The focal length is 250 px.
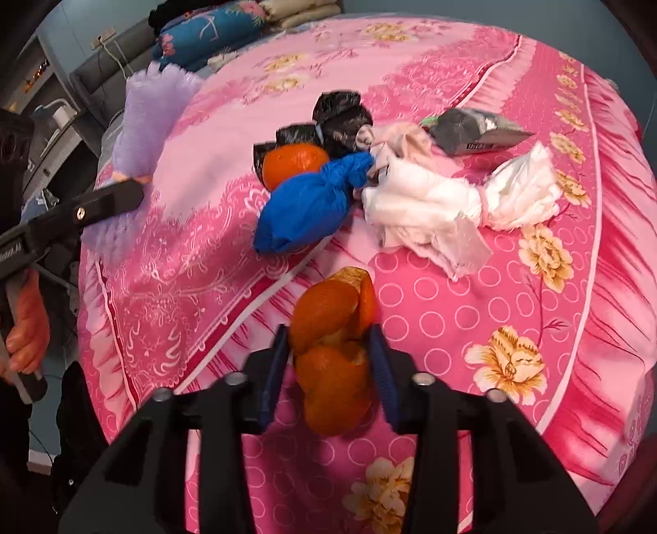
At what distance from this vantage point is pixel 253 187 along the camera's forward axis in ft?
0.704

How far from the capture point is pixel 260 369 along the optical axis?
8.4 centimetres

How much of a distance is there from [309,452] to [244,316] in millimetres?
89

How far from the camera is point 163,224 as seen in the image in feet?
0.751

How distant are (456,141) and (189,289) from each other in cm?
24.4

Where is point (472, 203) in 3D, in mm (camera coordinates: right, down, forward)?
(84, -38, 129)

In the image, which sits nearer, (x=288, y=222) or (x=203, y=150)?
(x=288, y=222)

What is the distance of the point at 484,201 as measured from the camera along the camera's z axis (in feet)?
0.431

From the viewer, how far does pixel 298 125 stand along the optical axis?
0.685 feet

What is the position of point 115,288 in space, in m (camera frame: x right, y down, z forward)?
(-0.230, 0.024, 0.196)

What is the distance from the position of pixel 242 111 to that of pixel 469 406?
0.449 meters

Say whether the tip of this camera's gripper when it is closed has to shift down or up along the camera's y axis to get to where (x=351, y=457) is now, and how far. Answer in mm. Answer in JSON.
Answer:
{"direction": "down", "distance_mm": 57}

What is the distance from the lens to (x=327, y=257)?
160mm

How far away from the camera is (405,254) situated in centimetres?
15.0

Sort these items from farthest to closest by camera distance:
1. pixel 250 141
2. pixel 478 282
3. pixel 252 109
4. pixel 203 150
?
pixel 252 109 → pixel 203 150 → pixel 250 141 → pixel 478 282

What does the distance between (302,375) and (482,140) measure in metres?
0.202

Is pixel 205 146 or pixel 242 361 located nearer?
pixel 242 361

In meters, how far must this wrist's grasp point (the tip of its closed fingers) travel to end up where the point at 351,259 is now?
0.050

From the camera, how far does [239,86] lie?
433mm

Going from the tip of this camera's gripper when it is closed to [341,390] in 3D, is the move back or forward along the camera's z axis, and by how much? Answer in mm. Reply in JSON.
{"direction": "back", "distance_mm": 37}

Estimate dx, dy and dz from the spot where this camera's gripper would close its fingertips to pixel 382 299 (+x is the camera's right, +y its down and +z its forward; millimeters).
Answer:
(28, -18, 9)

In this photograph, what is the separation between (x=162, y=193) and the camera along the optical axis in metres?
0.264

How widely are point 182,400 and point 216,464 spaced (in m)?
0.035

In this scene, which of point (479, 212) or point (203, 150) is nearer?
point (479, 212)

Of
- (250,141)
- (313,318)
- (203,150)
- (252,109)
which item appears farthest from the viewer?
(252,109)

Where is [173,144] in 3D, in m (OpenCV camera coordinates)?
(-0.283, -0.220, 0.351)

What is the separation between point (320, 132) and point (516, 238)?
0.177m
